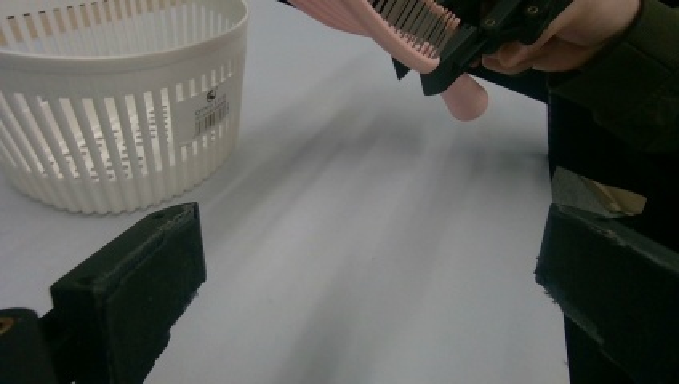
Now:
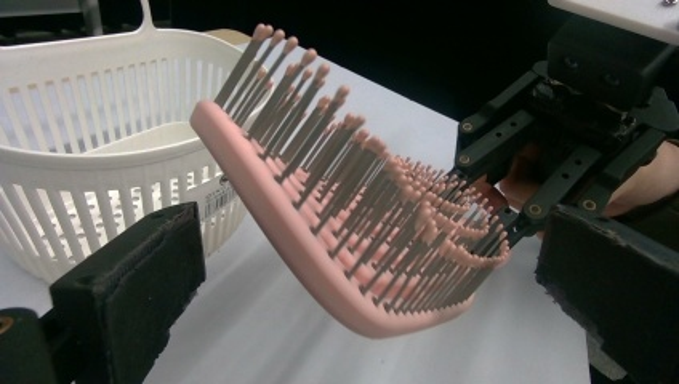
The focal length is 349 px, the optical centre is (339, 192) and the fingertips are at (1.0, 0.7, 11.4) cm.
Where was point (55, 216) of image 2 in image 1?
[57, 127]
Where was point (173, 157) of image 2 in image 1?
[164, 64]
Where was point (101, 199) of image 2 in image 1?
[98, 107]
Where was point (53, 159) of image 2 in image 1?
[51, 61]
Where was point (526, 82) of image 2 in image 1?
out of view
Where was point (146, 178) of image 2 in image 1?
[138, 86]
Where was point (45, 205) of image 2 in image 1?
[47, 115]
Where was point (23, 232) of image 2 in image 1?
[27, 148]
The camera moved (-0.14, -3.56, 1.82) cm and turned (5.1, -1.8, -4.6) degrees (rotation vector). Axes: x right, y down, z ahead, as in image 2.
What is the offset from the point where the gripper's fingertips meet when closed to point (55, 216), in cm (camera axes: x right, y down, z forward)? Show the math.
Same point in image 1: (57, 127)
Lens distortion: small
Without the rotation = (57, 127) rotated by (-5.1, 1.8, 4.6) degrees = (83, 139)
Disparity in y = 139 − 216 = -77 px
Pixels from centre = 139 − 192 = -53 px
Depth = (focal length × move down − pixels from centre × move ahead) / disparity = (349 × (-3.56) − (-53) × 1.82) / (-77) = (-1242.44 − (-96.46)) / (-77) = -1145.98 / (-77) = 14.9 cm
Right of the camera ≈ -12.3 cm
Down from the camera ≈ 1.1 cm
From the fingertips = (right, down, depth) − fingertips = (-12.3, 1.1, 14.9) − (1.0, 0.7, 11.4) = (-13.3, 0.4, 3.5) cm
Between the fingers? no
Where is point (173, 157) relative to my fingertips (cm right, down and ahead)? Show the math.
Same point in image 1: (164, 64)
Lens distortion: small
Without the rotation = (164, 64) rotated by (-5.1, 1.8, 4.6) degrees = (191, 87)
Disparity in y = 87 − 157 = -70 px
Pixels from centre = 87 − 192 = -105 px
Depth = (focal length × move down − pixels from centre × move ahead) / disparity = (349 × (-3.56) − (-105) × 1.82) / (-70) = (-1242.44 − (-191.1)) / (-70) = -1051.34 / (-70) = 15.0 cm
Right of the camera = (x − centre x) × depth / focal length = (173 − 339) × 15.0 / 349 = -7.1 cm
Down from the camera = (y − centre y) × depth / focal length = (157 − 192) × 15.0 / 349 = -1.5 cm
From the fingertips = (right, down, depth) − fingertips = (-7.1, -1.5, 15.0) − (1.0, 0.7, 11.4) = (-8.1, -2.2, 3.6) cm
Between the fingers? no
